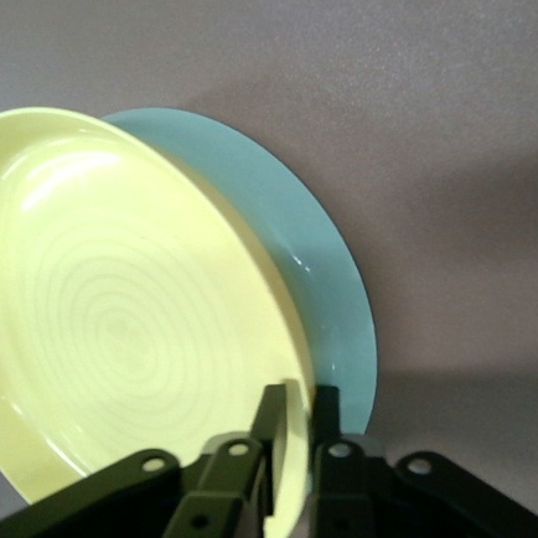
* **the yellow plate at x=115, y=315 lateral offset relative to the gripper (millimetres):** left by 81
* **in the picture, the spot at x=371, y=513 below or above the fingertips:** below
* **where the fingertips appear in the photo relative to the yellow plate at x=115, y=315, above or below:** below
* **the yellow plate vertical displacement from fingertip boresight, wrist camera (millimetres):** up by 25
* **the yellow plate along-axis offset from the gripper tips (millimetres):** 41
